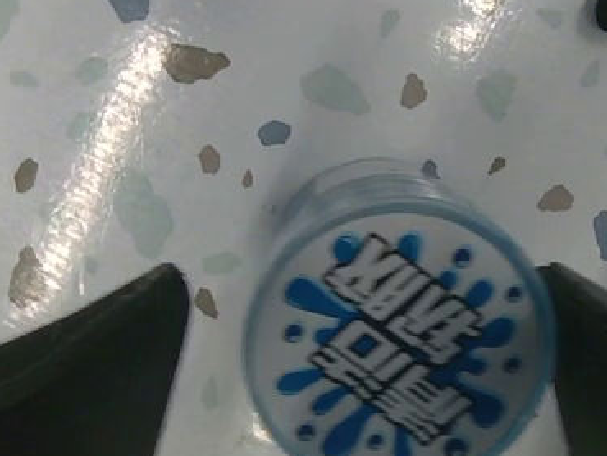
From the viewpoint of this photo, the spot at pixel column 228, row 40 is 18.7 centimetres away.
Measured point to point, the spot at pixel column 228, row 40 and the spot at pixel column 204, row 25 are 0.8 centimetres apart.
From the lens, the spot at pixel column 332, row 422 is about 13.1 centimetres away.
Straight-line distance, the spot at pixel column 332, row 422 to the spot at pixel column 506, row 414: 3.6 centimetres.
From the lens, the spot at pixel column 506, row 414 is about 13.0 centimetres away.
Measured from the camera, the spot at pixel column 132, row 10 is 18.6 centimetres away.
